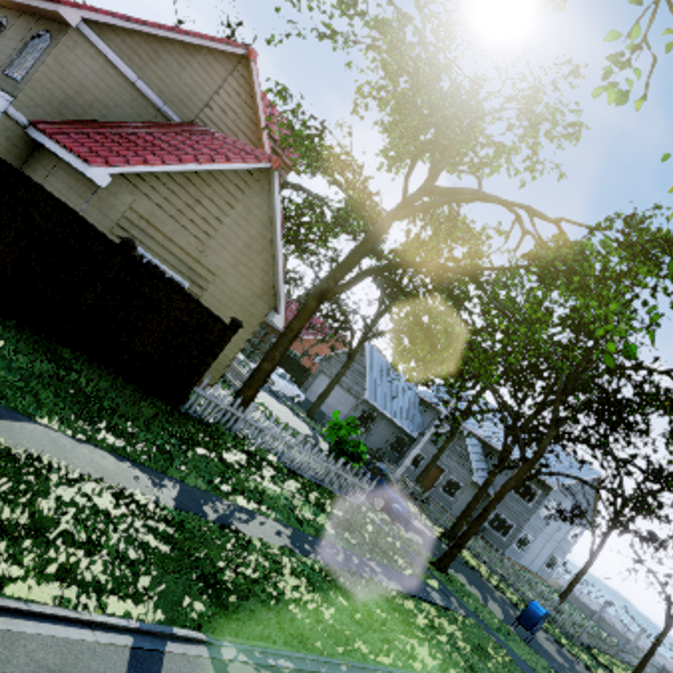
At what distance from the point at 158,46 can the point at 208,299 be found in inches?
307

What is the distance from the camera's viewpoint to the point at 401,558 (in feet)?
57.0

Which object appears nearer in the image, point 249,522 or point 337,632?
point 337,632

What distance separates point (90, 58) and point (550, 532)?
40621mm

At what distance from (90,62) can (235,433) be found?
37.8 feet

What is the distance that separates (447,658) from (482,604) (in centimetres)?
944

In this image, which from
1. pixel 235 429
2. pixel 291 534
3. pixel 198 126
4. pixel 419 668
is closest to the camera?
pixel 419 668

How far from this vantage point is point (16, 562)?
5.70 metres

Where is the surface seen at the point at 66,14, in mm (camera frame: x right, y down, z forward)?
(-6959, -8260, 19170)

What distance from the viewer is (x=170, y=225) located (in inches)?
696

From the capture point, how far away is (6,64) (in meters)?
21.5

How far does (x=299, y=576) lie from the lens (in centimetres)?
1016

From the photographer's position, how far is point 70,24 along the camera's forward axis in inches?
764

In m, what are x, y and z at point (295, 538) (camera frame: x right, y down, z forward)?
(-0.76, 3.97, 12.07)

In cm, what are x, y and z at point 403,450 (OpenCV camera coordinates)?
(555, 950, 5051)

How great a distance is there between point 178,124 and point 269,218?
4975 mm

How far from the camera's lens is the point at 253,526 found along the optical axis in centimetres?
1101

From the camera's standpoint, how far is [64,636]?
5221 millimetres

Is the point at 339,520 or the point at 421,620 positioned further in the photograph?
the point at 339,520

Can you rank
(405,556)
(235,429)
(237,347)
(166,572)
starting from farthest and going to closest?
1. (237,347)
2. (405,556)
3. (235,429)
4. (166,572)

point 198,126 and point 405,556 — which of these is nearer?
point 405,556

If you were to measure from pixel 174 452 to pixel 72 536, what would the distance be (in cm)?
512

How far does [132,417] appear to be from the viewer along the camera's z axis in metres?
12.1
